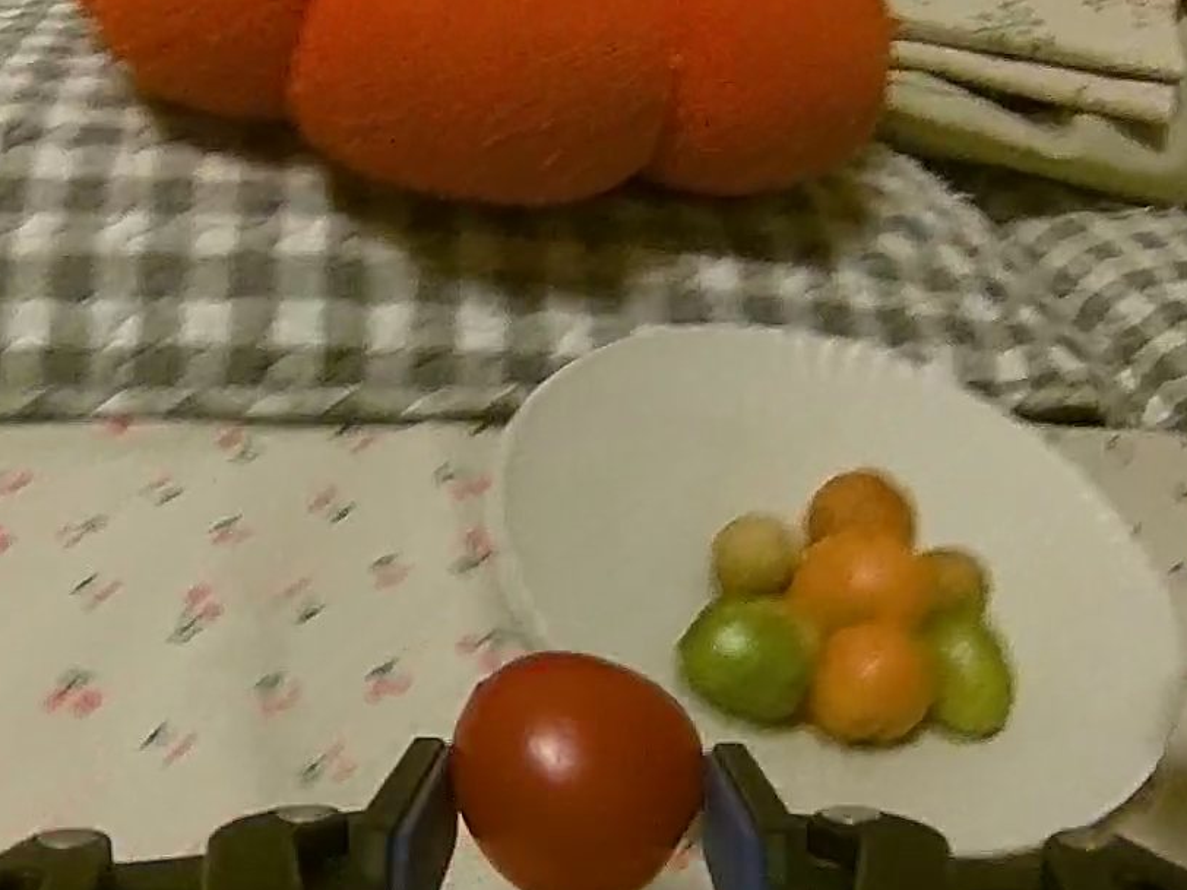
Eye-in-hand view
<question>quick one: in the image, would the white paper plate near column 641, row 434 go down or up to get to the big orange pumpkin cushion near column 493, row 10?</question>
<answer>Up.</answer>
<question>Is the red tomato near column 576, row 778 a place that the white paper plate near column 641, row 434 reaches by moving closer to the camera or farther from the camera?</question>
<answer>Closer.</answer>
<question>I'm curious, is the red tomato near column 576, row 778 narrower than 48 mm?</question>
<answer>Yes.</answer>
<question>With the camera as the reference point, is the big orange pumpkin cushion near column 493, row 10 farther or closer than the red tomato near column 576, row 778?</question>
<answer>Farther.</answer>
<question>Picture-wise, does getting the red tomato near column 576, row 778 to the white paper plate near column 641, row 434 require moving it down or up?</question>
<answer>Up.</answer>
